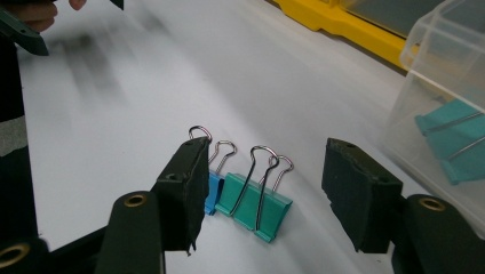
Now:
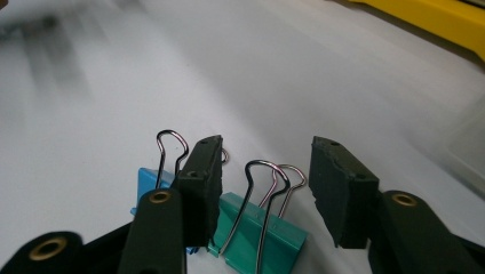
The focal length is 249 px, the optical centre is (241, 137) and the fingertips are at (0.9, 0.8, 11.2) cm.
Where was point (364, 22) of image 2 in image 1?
[342, 50]
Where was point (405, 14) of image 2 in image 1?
[369, 46]
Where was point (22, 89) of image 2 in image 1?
[67, 95]
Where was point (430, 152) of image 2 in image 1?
[377, 144]
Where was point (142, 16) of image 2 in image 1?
[165, 37]
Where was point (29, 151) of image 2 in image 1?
[77, 144]
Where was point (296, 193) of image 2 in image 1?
[286, 175]
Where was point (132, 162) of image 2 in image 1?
[163, 154]
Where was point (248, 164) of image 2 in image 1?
[252, 149]
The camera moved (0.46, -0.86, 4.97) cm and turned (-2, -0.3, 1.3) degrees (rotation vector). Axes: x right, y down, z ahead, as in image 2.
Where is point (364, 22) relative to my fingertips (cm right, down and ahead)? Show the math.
In image 1: (342, 50)
Lens distortion: small
Without the rotation = (342, 50) rotated by (2, 0.3, -1.3) degrees = (343, 38)
Parallax in x = 343 - 364 = -21 px
Pixels from centre = 343 - 241 = 102 px
Depth = (focal length * move right - pixels from centre * move ahead) / parallax = (249 * 0.46 - 102 * 4.97) / (-21) = (114.54 - 506.94) / (-21) = -392.4 / (-21) = 18.7 cm
Right of the camera ~ 9.3 cm
Down from the camera ~ -8.8 cm
Offset = (right, down, depth) - fingertips = (9.3, -8.8, 18.7) - (0.9, 0.8, 11.2) = (8.4, -9.6, 7.5) cm
Between the fingers? no
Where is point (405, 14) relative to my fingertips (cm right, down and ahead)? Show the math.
In image 1: (369, 46)
Lens distortion: small
Without the rotation = (369, 46) rotated by (2, 0.3, -1.3) degrees = (370, 33)
Parallax in x = 370 - 405 = -35 px
Pixels from centre = 370 - 241 = 129 px
Depth = (focal length * move right - pixels from centre * move ahead) / parallax = (249 * 0.46 - 129 * 4.97) / (-35) = (114.54 - 641.13) / (-35) = -526.59 / (-35) = 15.0 cm
Right of the camera ~ 10.0 cm
Down from the camera ~ -7.5 cm
Offset = (right, down, depth) - fingertips = (10.0, -7.5, 15.0) - (0.9, 0.8, 11.2) = (9.1, -8.3, 3.8) cm
Between the fingers? no
